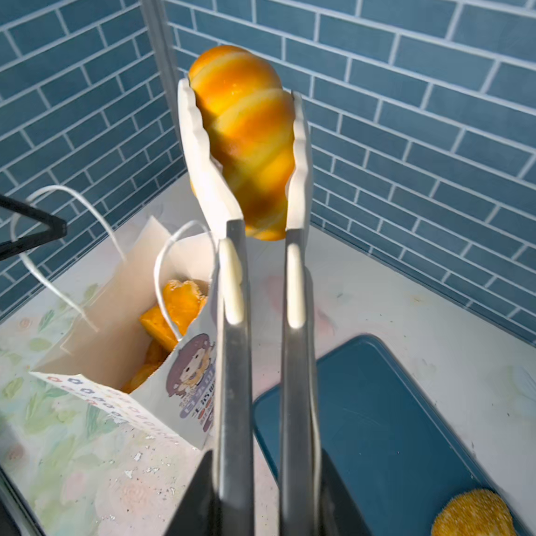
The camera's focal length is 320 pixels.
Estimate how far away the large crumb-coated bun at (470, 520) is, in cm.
40.4
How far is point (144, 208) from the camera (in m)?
0.776
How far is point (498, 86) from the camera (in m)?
0.384
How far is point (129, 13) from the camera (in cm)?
61.4
